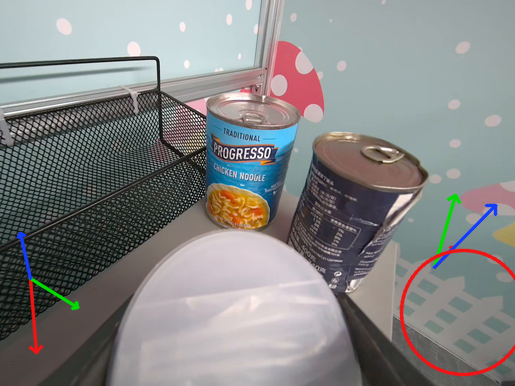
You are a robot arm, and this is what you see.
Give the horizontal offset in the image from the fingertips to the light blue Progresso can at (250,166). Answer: right by 1.3cm
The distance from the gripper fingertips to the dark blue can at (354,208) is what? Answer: ~9.6cm
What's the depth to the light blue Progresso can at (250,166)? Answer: ~18.9cm
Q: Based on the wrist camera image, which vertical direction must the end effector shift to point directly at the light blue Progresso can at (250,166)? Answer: up
